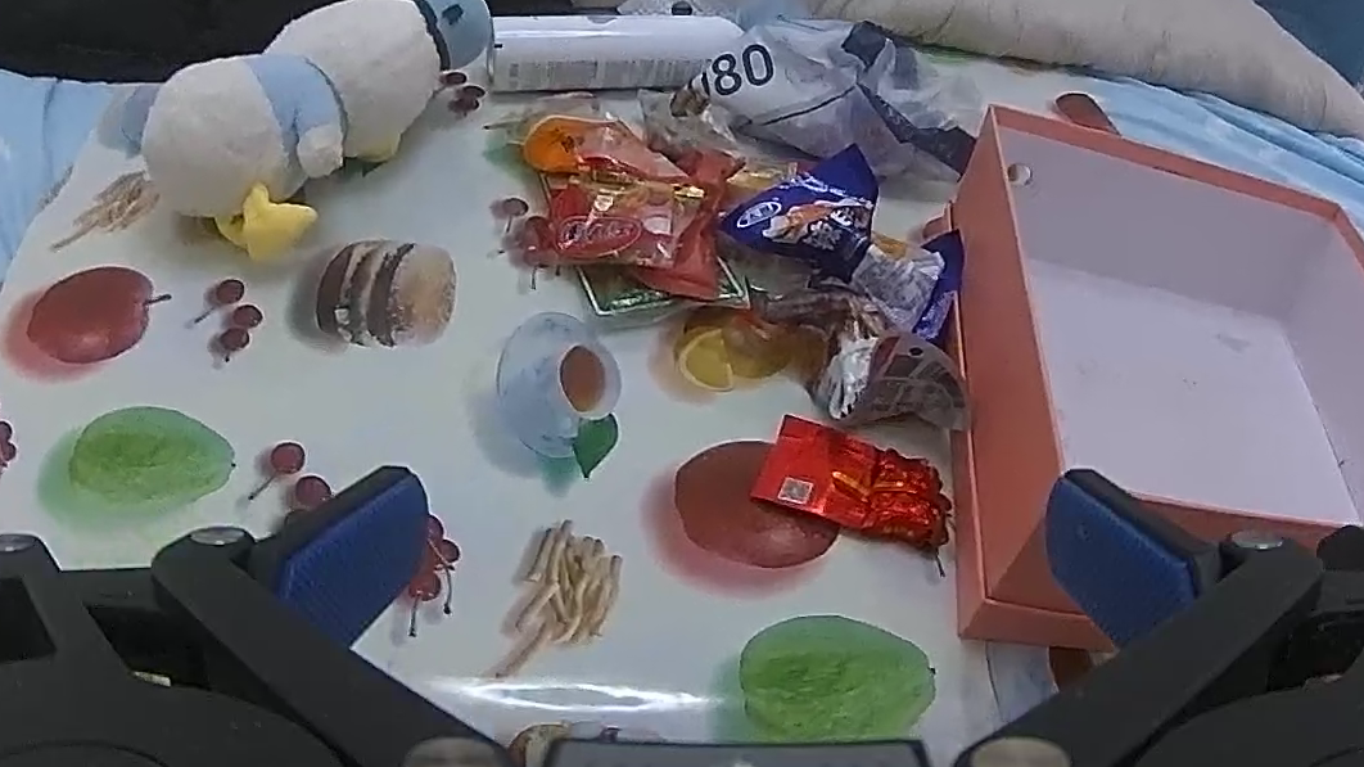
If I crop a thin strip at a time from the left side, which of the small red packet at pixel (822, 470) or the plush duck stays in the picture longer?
the small red packet
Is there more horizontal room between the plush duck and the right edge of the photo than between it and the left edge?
yes
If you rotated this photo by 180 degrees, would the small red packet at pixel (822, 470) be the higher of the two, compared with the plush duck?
yes
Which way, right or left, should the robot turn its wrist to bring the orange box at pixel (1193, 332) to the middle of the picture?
right
